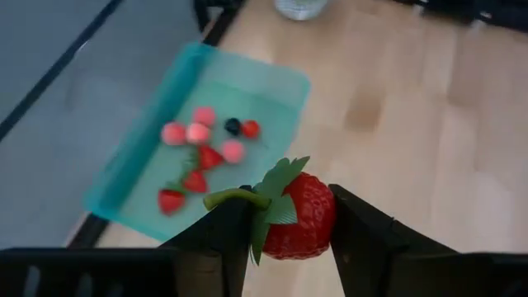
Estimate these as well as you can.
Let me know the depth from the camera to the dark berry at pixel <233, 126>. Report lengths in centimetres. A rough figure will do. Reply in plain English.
Relative to the camera, the dark berry at pixel <233, 126> sits at a depth of 37 centimetres.
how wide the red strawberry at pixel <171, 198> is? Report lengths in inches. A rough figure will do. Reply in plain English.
To fit around the red strawberry at pixel <171, 198>, the fingers should spread 1 inch.
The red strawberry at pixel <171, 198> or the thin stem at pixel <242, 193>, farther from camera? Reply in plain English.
Of the red strawberry at pixel <171, 198> and the thin stem at pixel <242, 193>, the one with the larger depth is the red strawberry.
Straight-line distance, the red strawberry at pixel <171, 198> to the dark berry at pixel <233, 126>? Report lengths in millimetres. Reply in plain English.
Straight-line distance, the red strawberry at pixel <171, 198> to the dark berry at pixel <233, 126>: 126 millimetres.
